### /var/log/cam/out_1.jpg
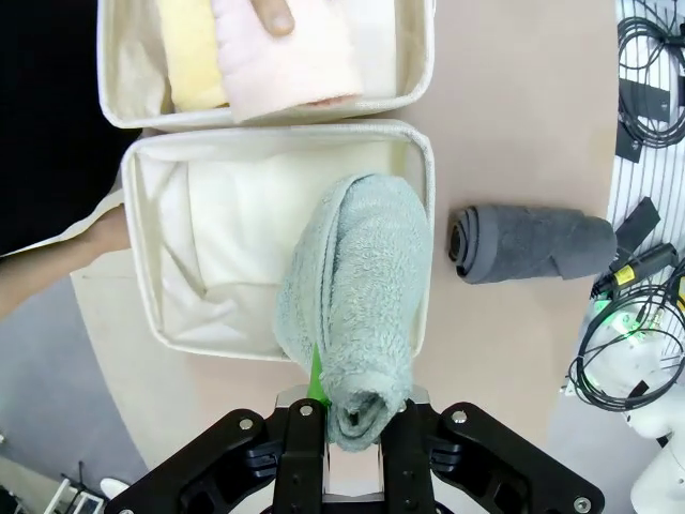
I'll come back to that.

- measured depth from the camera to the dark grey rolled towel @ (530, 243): 37.3 cm
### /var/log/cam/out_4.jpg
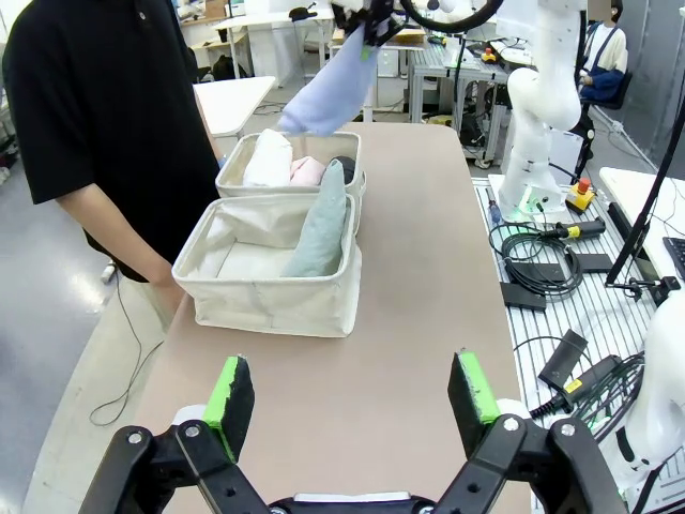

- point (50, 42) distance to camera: 40.0 cm
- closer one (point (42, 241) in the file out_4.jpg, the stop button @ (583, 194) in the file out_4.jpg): the stop button @ (583, 194) in the file out_4.jpg
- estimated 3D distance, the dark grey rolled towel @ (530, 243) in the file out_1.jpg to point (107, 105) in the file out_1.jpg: 42.9 cm
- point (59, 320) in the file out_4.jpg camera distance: 180.0 cm
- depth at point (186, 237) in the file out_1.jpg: 44.7 cm
